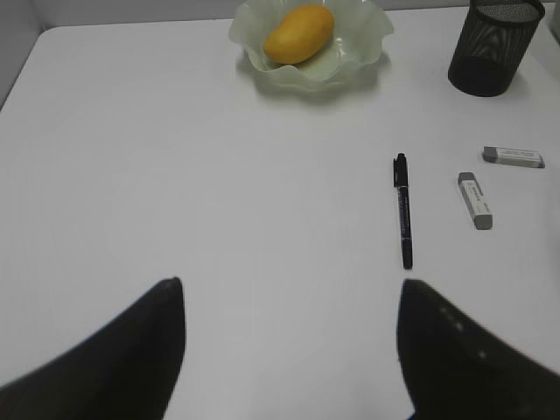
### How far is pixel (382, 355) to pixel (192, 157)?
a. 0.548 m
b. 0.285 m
b

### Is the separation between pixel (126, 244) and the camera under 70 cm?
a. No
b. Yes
b

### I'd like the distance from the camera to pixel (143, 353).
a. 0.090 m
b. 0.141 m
a

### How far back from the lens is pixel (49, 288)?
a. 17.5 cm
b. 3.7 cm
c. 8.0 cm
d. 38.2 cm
d

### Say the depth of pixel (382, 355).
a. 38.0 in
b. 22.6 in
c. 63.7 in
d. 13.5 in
d

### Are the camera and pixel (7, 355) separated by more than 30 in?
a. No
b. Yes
a

